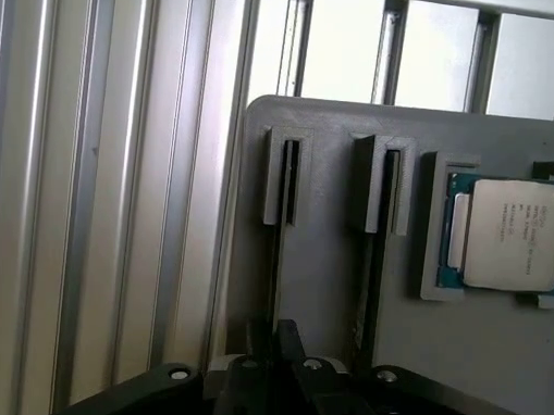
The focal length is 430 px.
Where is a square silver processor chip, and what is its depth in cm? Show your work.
Pixel: (516, 227)
Opposite edges: (509, 291), (522, 182)
Span in pixels = sqrt((522 - 509)^2 + (291 - 182)^2) = 110 px
Actual span: about 4.2 cm
Distance = focal length * actual span / span in pixels = 430 * 4.2 / 110 = 16.4 cm
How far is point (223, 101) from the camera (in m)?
0.177
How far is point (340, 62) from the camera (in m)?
0.177
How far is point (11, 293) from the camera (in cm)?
17.9
